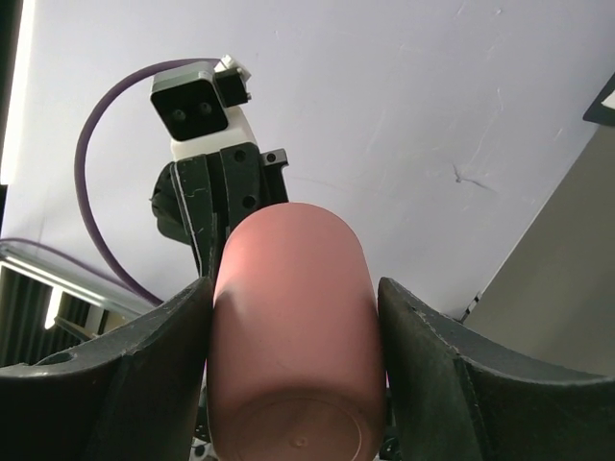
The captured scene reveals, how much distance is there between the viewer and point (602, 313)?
0.42m

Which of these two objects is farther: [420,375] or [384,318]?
[384,318]

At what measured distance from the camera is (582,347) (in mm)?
422

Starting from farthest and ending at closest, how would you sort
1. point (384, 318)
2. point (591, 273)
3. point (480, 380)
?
point (591, 273)
point (384, 318)
point (480, 380)

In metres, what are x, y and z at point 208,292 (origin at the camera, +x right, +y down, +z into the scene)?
(-0.034, 0.020, 0.129)

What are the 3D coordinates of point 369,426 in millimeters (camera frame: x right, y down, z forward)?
(18, 58, 111)

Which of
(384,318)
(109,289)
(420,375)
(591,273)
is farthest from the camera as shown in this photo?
(109,289)

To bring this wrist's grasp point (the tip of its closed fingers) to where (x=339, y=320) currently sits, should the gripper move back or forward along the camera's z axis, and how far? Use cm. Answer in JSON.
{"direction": "back", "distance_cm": 2.6}

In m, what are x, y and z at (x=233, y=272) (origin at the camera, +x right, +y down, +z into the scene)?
(-0.029, 0.015, 0.146)

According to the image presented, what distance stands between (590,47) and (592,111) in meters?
0.10

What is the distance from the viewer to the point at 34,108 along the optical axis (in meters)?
0.72

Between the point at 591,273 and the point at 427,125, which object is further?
the point at 427,125

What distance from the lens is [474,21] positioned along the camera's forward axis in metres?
0.59

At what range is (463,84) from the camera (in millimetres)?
623

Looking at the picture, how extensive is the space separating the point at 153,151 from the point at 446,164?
551mm

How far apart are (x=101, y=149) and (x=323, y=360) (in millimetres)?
775

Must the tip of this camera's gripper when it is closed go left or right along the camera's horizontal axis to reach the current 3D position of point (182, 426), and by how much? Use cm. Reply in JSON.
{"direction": "left", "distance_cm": 3.1}

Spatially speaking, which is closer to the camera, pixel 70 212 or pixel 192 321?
pixel 192 321

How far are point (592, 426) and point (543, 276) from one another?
0.58m

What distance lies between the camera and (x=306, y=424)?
108 millimetres

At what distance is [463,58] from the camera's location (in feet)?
2.00

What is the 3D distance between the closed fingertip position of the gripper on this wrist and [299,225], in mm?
26

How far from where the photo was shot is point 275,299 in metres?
0.12

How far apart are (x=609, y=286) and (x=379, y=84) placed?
44.0cm

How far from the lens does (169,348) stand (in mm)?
92

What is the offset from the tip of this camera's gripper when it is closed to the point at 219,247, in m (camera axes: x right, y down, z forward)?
(-0.045, -0.013, 0.060)

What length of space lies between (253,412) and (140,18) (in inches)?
28.79
